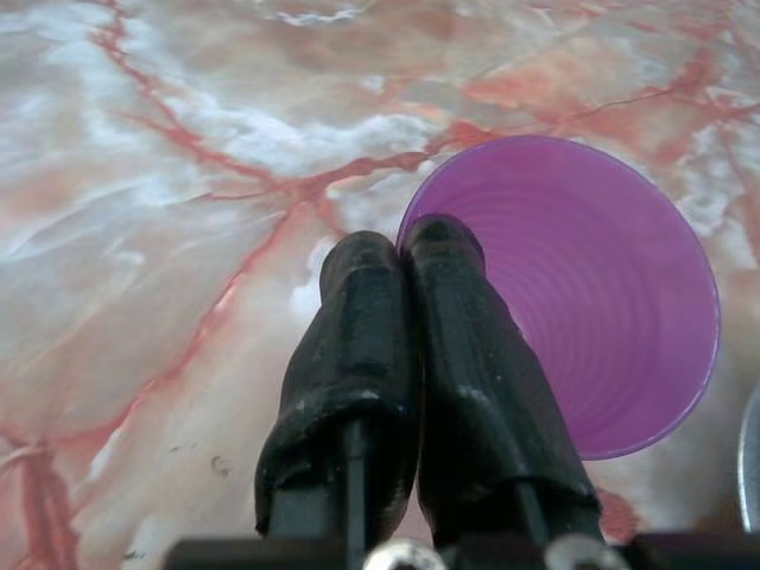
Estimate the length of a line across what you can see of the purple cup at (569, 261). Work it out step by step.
Real span: about 7.6 cm
Edge pixels: (476, 148), (691, 408)
Span in pixels = sqrt((691 - 476)^2 + (408 - 148)^2) = 337 px
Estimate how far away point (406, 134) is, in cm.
28.0
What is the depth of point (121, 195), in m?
0.223
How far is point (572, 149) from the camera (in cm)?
12.1
